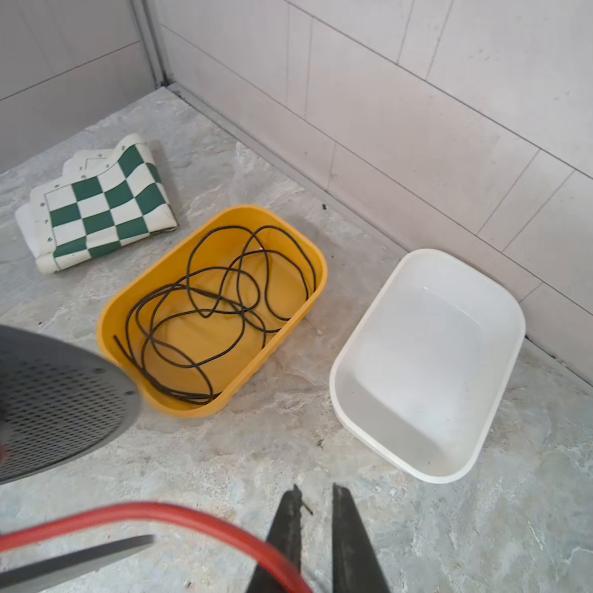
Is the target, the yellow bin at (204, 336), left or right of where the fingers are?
left
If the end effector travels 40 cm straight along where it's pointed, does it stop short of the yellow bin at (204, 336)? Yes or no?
No
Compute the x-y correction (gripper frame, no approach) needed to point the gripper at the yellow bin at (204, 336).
Left 13.6 cm, down 11.6 cm
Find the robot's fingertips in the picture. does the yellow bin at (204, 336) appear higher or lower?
Higher
